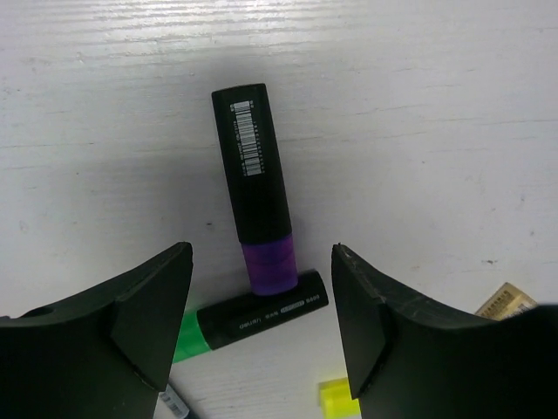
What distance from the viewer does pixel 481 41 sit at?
159mm

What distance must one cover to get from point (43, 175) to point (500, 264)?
0.267 metres

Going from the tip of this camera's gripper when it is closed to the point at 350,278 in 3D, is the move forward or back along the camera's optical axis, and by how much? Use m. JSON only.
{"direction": "back", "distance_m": 0.041}

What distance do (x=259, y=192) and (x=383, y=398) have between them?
101 millimetres

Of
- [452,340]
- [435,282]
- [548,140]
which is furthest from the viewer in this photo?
[435,282]

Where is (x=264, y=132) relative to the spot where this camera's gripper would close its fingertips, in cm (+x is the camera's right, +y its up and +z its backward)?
(0.2, 5.2, -0.2)

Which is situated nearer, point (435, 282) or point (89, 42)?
point (89, 42)

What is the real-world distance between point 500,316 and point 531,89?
142mm

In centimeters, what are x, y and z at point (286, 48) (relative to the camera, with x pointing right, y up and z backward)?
(0.6, 7.2, -14.9)

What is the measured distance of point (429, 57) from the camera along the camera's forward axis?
159 millimetres

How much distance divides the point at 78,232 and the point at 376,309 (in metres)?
0.152

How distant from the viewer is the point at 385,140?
0.173 m

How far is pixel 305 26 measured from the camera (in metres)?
0.147

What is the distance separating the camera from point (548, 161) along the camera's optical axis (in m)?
0.193

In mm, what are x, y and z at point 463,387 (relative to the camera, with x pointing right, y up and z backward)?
(29, -26, -51)

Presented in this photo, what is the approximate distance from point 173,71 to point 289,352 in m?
0.180

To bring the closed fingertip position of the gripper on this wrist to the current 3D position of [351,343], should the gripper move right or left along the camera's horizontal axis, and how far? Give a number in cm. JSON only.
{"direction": "right", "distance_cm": 3.1}

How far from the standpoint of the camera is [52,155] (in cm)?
15.4

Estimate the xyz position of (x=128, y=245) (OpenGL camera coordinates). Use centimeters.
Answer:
(-7.5, -1.7, -17.8)

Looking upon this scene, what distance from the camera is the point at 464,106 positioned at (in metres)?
0.172

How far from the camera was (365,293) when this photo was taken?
9.2cm

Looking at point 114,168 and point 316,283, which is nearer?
point 114,168

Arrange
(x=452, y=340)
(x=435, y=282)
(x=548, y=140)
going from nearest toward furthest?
1. (x=452, y=340)
2. (x=548, y=140)
3. (x=435, y=282)

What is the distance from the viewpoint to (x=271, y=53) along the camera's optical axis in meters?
0.149

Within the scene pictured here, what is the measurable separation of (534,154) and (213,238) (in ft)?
0.605

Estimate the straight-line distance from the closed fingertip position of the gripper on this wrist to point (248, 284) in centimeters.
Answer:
5.5

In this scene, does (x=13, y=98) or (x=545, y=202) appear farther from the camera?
(x=545, y=202)
